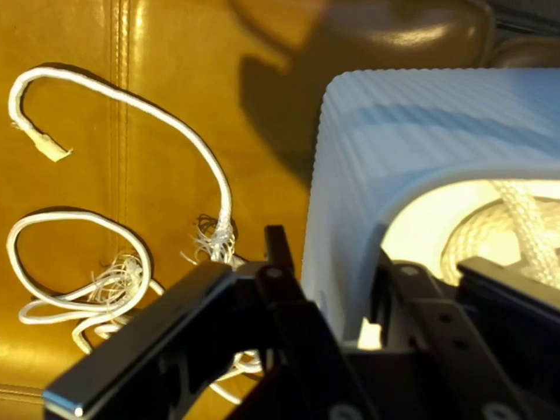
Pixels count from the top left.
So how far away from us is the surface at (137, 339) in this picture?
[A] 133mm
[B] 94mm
[B]
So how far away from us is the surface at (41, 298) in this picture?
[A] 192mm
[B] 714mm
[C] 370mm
[C]
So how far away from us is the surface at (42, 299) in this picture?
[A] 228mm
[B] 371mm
[B]
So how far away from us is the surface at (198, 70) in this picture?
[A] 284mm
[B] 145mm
[A]
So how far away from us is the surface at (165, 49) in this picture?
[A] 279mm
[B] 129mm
[A]
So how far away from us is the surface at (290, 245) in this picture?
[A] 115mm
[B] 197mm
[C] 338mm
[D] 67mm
[C]
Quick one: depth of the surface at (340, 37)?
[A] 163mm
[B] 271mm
[B]
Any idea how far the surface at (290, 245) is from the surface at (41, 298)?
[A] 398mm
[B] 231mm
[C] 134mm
[B]
